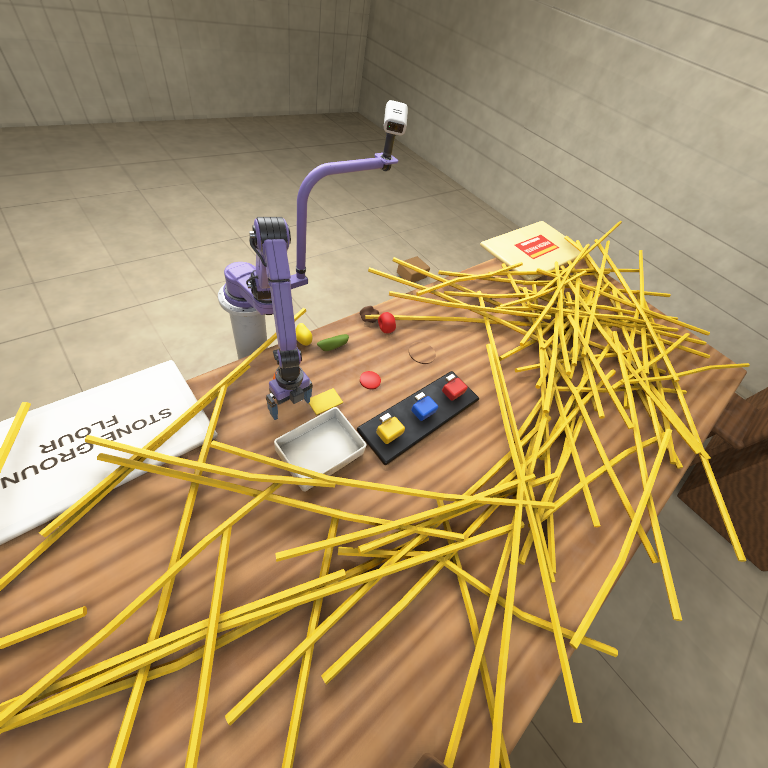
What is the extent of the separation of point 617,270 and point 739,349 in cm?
222.6

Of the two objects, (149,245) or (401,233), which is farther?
(401,233)

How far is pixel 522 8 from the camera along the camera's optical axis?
3165 mm

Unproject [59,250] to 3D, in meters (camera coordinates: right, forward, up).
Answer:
(-2.225, 2.438, 0.915)

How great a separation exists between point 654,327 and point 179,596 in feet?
6.42

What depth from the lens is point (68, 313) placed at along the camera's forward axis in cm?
215.6

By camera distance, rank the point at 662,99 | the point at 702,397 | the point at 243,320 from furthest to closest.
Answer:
1. the point at 662,99
2. the point at 702,397
3. the point at 243,320

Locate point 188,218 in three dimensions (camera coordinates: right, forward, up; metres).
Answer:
(-1.607, 2.923, 1.360)

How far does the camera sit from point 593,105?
120.91 inches

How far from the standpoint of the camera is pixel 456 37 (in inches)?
145.15

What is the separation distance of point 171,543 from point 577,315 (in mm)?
1590

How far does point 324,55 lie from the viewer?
4346 millimetres

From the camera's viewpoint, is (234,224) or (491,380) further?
(234,224)

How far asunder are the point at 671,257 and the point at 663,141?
0.92 metres

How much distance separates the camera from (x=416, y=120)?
4454 millimetres

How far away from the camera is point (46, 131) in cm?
325.2

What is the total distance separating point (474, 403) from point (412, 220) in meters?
3.00

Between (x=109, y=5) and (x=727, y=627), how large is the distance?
622.4cm

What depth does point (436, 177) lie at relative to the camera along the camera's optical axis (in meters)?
4.35

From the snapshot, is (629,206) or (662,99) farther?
(629,206)

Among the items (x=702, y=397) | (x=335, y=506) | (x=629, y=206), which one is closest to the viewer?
(x=335, y=506)

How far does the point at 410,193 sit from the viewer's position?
3967 millimetres

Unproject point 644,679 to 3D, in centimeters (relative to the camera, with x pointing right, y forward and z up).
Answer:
(118.9, 162.3, -134.9)
